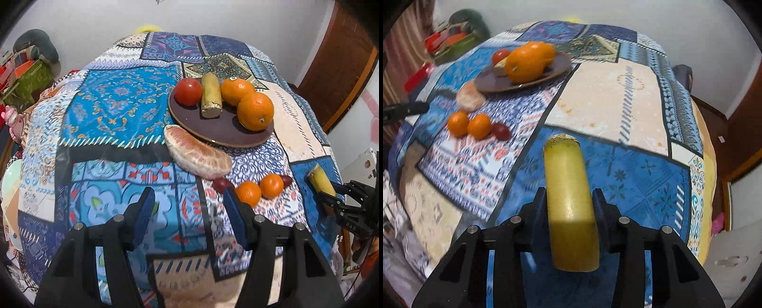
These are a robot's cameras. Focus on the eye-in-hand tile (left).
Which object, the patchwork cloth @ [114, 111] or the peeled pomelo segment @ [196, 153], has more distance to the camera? the patchwork cloth
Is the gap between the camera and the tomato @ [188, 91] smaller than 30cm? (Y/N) Y
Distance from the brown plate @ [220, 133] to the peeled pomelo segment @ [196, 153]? 6.3cm
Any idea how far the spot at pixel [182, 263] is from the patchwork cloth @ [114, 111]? 24.0cm
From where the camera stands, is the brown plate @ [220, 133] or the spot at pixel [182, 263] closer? the spot at pixel [182, 263]
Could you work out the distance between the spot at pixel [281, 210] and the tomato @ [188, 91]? 23.0cm
